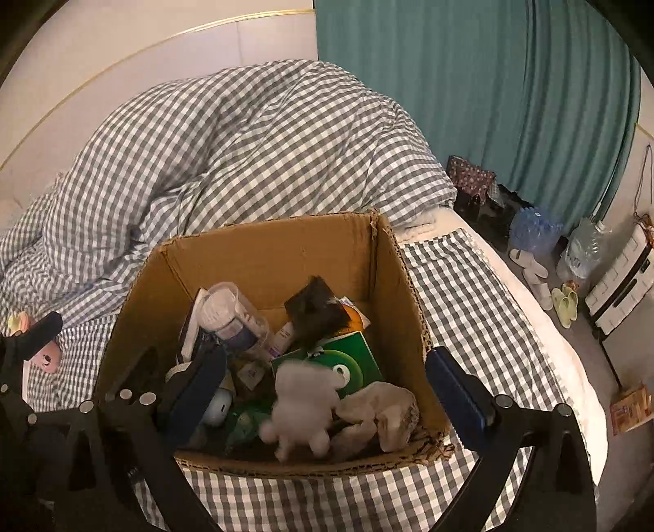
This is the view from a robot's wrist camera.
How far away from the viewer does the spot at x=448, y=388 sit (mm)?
83 mm.

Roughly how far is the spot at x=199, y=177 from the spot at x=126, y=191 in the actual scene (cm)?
12 cm.

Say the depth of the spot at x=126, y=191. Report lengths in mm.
263 mm.

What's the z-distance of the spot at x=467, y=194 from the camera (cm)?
151 cm.

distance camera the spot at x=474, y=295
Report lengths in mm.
335 mm.

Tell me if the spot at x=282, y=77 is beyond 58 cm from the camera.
Nope.

